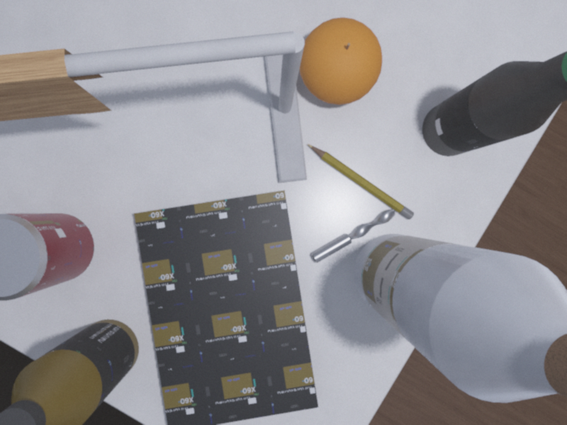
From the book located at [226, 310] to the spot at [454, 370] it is 26.5 cm.
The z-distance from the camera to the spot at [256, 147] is 48.8 cm.
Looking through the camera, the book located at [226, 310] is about 46.4 cm away.
